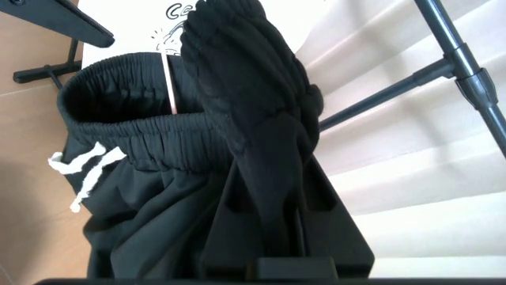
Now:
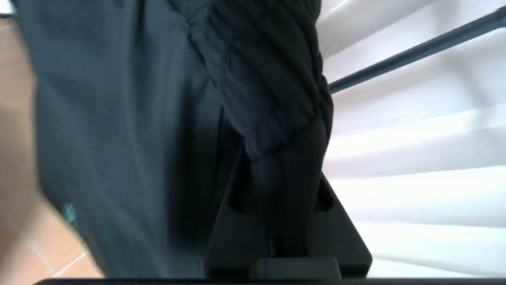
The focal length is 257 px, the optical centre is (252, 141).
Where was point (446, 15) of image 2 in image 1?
[395, 72]
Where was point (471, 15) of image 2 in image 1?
[413, 72]
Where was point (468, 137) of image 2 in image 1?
[434, 172]
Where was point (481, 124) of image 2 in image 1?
[443, 160]
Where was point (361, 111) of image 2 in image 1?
[341, 153]
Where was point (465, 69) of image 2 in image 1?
[420, 113]
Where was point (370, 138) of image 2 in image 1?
[352, 177]
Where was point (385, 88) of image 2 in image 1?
[358, 131]
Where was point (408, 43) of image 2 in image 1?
[369, 94]
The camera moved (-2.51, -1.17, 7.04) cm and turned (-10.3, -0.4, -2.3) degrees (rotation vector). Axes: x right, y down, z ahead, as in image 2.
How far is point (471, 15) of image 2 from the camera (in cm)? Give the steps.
Same point in image 1: (413, 72)
Lens distortion: small
Without the rotation = (413, 72) rotated by (10.3, 0.4, 2.3) degrees = (430, 26)
Shift in x = 430 - 471 = -41 px
Pixels from centre = 430 - 252 = 178 px
Depth = (focal length * move right - pixels from centre * move ahead) / shift = (257 * (-2.51) - 178 * 7.04) / (-41) = (-645.07 - 1253.12) / (-41) = -1898.19 / (-41) = 46.3 cm
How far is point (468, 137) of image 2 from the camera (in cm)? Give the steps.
Same point in image 1: (434, 172)
Lens distortion: small
Without the rotation = (434, 172) rotated by (10.3, 0.4, 2.3) degrees = (435, 133)
Shift in x = 435 - 468 = -33 px
Pixels from centre = 435 - 252 = 183 px
Depth = (focal length * move right - pixels from centre * move ahead) / shift = (257 * (-2.51) - 183 * 7.04) / (-33) = (-645.07 - 1288.32) / (-33) = -1933.39 / (-33) = 58.6 cm
